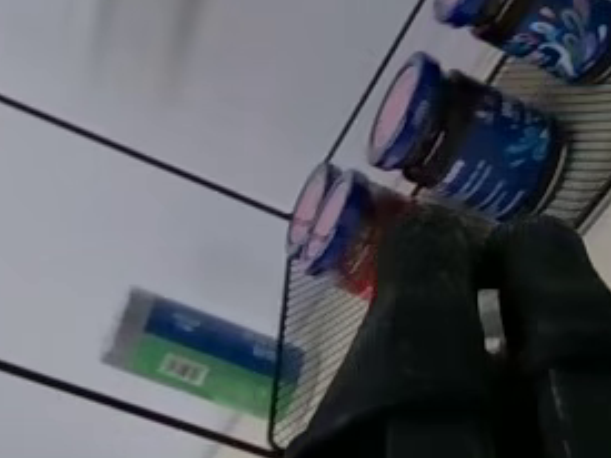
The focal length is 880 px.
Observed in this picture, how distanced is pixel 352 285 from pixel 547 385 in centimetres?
37.7

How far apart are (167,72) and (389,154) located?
244 millimetres

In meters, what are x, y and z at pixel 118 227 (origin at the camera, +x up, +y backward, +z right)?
(0.001, -0.671, -0.138)

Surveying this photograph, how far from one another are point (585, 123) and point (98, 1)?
32.5 cm

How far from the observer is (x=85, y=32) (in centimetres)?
57.9

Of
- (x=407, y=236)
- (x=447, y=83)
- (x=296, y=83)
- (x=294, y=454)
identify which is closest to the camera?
(x=294, y=454)

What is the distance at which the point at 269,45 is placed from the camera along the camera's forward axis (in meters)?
0.571

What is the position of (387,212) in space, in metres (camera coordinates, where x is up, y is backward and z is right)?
(0.008, -0.432, 0.042)

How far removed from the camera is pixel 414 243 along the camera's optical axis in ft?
0.281

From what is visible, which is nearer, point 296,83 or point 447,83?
point 447,83

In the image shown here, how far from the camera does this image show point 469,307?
74 millimetres

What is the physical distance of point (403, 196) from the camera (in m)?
0.443

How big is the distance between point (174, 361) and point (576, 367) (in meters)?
0.557

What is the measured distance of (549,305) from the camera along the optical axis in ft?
0.240

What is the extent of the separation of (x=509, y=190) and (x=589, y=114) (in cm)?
5.3

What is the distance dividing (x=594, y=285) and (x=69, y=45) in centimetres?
55.3

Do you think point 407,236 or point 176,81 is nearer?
point 407,236

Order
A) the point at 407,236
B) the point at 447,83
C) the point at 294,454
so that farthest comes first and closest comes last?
the point at 447,83, the point at 407,236, the point at 294,454

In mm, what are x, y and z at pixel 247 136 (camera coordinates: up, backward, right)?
(65, -614, -39)

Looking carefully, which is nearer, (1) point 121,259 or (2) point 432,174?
(2) point 432,174

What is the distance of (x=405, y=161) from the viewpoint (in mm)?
397

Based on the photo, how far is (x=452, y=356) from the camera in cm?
6.6

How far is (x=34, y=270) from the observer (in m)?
0.703
